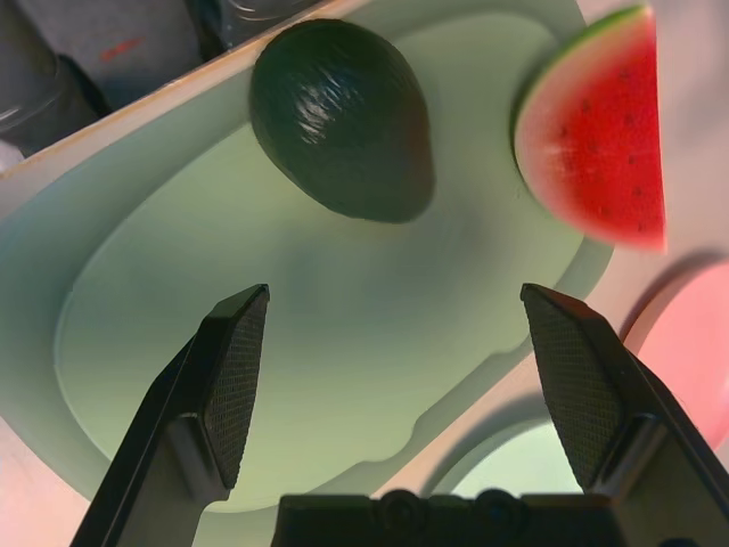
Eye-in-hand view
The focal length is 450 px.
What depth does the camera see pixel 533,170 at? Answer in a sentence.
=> It's roughly 23.6 cm from the lens.
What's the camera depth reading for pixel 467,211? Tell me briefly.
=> Estimated at 23.2 cm.
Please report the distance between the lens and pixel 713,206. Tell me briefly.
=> Somewhere near 31.9 cm.
